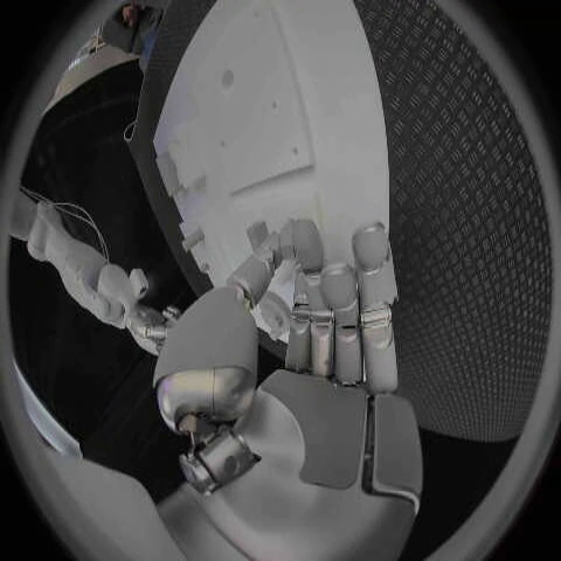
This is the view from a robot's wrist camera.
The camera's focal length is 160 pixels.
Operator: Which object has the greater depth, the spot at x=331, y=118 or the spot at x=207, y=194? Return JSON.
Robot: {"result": "spot at x=207, y=194"}
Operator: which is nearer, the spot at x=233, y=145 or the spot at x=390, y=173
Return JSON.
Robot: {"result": "spot at x=390, y=173"}
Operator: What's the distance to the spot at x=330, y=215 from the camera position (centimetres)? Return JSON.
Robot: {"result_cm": 11.9}
